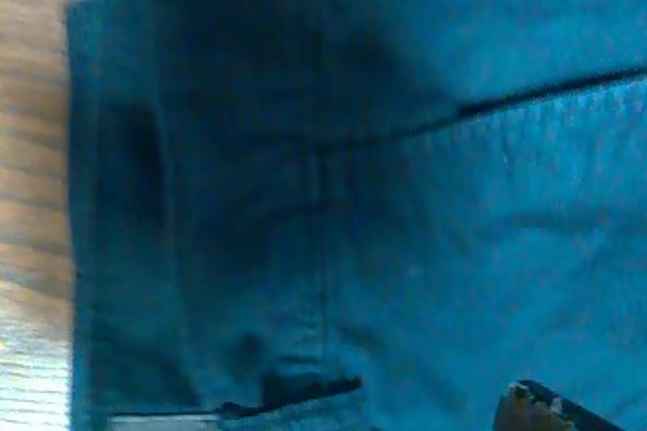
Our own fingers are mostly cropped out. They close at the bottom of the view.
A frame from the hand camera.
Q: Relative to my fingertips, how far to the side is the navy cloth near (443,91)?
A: 2.8 inches right.
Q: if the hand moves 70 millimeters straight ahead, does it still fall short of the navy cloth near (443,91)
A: Yes.
